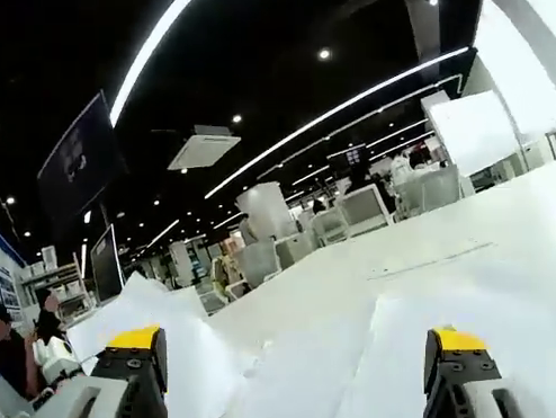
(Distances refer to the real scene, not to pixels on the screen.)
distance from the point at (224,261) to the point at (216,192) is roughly 2.94 m
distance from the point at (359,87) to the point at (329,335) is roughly 4.41 m
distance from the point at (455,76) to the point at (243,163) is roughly 5.25 m
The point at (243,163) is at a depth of 5.00 m.
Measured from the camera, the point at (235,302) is 0.74 m away.
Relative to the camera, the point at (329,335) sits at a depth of 0.30 m.
